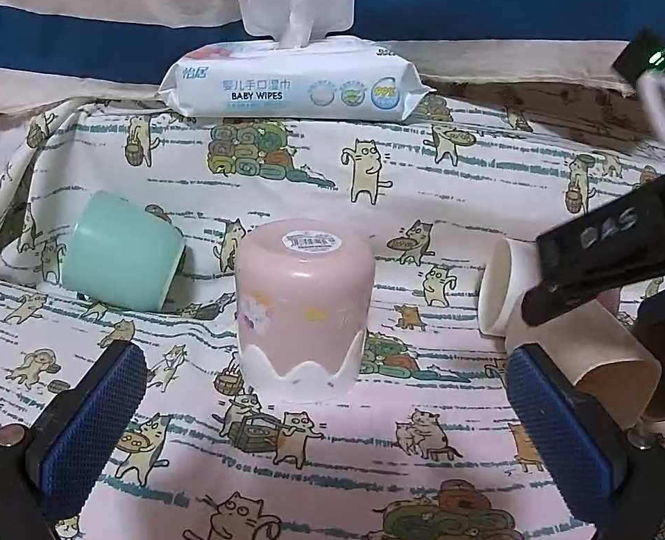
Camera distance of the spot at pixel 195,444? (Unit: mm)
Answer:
That's 210 millimetres.
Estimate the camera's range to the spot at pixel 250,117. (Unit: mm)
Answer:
331 millimetres.
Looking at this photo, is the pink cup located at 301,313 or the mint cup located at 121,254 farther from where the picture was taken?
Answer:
The farther one is the mint cup.
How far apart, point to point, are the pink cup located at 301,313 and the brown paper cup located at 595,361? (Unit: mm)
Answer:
Approximately 163 millimetres.
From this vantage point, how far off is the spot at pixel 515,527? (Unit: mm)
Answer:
I'd estimate 170 millimetres.
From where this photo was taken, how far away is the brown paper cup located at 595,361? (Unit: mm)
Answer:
Its depth is about 195 millimetres.
